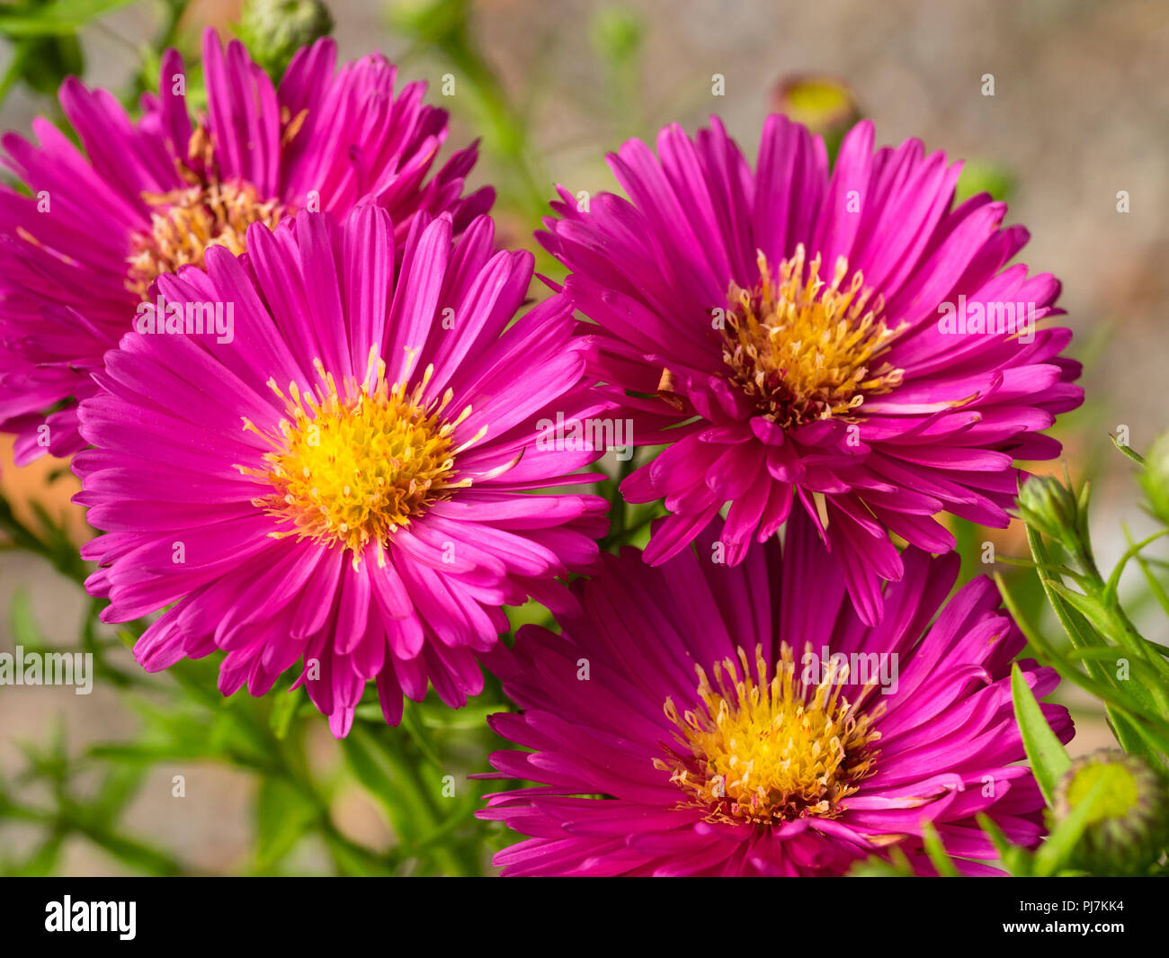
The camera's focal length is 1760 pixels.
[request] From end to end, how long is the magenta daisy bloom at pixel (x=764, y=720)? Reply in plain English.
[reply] I'd put the magenta daisy bloom at pixel (x=764, y=720) at 3.2 cm.
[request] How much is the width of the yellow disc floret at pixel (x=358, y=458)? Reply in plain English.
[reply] About 1.3 cm across.
